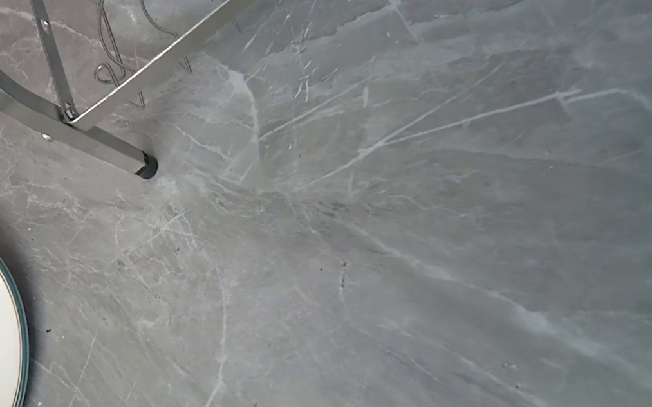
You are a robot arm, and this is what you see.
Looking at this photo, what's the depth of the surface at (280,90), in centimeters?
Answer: Looks like 27.6 cm.
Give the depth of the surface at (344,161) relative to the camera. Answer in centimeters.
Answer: Somewhere near 25.9 cm.
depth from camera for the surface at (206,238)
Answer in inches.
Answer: That's 10.5 in.
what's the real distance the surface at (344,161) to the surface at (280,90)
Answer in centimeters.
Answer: Around 6.1 cm, point to point.
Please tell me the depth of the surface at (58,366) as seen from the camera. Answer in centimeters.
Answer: 27.1 cm.
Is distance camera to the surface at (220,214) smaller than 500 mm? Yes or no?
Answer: Yes
